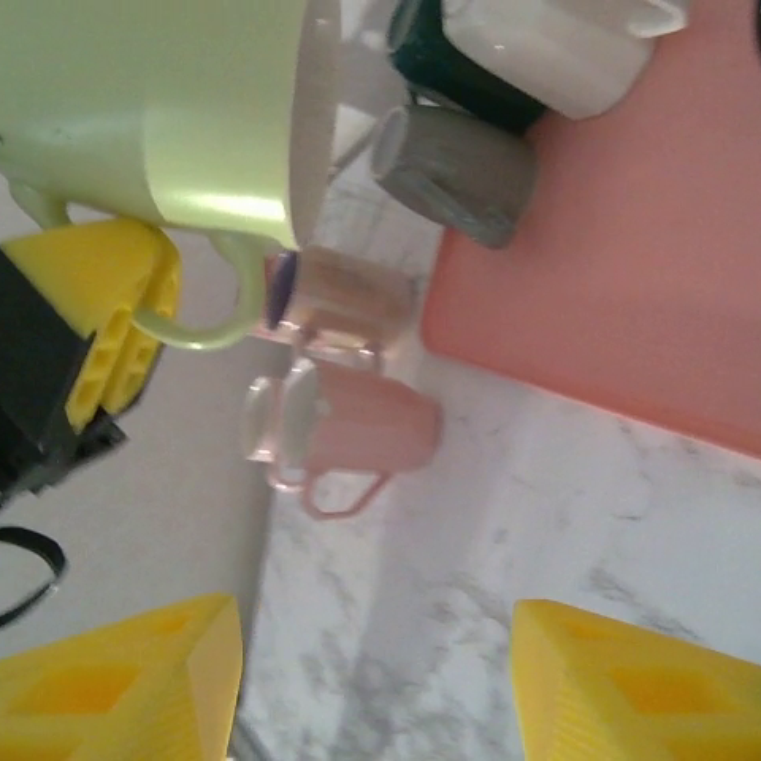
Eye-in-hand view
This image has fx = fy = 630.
Looking at this image, is the pink tray located at [684, 286] placed to the right or the left of the mug located at [462, 173]? Return JSON.
Answer: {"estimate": "right"}
Is 100 mm of forward travel too little to carry the fingertips to the point where they line up with the pink tray located at [684, 286]? Return JSON.
Answer: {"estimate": true}
Will the fingertips stop short of the mug located at [462, 173] if the gripper is pushed forward 700 mm? Return JSON.
Answer: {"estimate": false}
